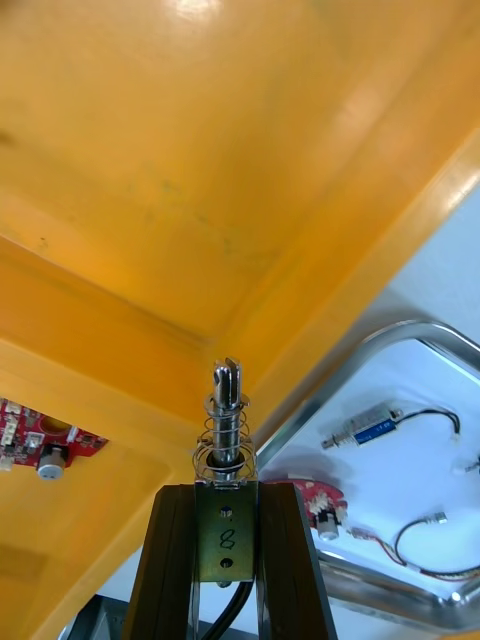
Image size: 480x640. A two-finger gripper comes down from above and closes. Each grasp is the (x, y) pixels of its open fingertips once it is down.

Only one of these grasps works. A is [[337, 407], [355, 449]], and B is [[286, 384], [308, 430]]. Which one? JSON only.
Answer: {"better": "A", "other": "misses"}

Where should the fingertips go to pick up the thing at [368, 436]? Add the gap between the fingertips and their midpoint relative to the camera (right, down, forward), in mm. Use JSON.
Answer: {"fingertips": [[357, 400], [368, 444]], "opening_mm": 45, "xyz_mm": [92, 79, 273]}

